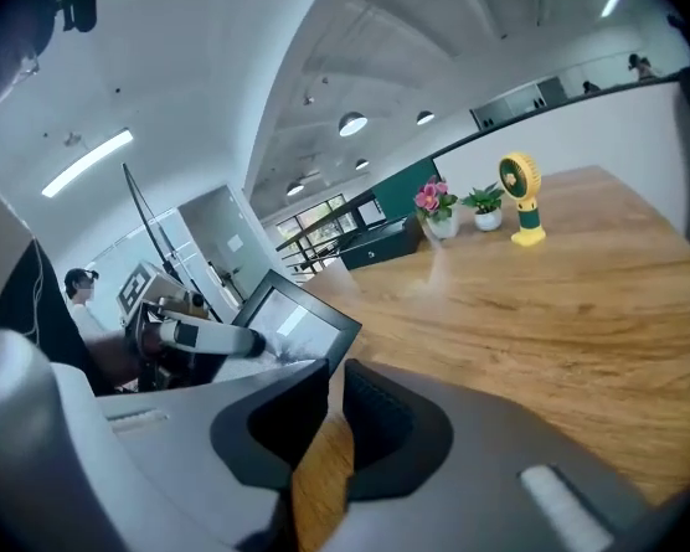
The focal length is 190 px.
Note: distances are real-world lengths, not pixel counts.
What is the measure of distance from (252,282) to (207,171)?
2.14m

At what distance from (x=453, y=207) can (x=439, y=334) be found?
312mm

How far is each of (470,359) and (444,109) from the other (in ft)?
21.88

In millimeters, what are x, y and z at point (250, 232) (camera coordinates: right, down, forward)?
(-1637, -746, 2972)

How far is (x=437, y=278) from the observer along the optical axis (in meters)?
0.32

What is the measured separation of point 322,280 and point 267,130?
1979 mm

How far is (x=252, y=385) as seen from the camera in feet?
0.23

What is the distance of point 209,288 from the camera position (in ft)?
9.12

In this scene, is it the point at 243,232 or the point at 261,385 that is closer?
the point at 261,385

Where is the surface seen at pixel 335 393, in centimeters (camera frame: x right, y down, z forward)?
(-1.1, 14.2, 20.5)

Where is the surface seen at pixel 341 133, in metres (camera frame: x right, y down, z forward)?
(-0.041, -2.415, 2.700)

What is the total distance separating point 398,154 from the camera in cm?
508.1

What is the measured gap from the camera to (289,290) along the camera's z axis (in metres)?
0.17

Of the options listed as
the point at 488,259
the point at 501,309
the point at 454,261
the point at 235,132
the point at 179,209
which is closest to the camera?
the point at 501,309

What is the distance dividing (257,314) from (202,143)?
146.60 inches

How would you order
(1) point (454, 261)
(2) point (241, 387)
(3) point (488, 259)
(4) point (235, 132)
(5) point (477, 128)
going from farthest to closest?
1. (5) point (477, 128)
2. (4) point (235, 132)
3. (1) point (454, 261)
4. (3) point (488, 259)
5. (2) point (241, 387)

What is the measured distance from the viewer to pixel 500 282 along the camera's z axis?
0.22 m

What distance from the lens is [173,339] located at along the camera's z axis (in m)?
0.13

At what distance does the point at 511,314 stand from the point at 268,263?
3.32 meters

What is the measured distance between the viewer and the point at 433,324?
0.776 feet

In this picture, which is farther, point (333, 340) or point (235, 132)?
point (235, 132)

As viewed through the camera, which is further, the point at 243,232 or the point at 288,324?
the point at 243,232

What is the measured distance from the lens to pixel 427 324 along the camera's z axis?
0.796 feet
